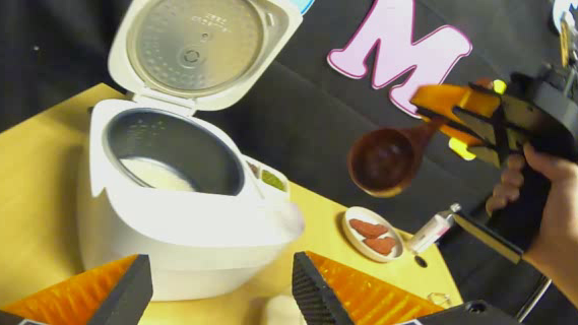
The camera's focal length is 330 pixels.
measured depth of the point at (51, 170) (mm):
420
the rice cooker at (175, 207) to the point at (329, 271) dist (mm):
178
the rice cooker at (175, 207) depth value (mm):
272
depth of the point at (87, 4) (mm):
609
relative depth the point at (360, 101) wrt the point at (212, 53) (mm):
406
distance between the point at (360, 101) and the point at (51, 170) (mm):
742
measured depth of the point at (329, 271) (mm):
139
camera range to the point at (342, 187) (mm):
986
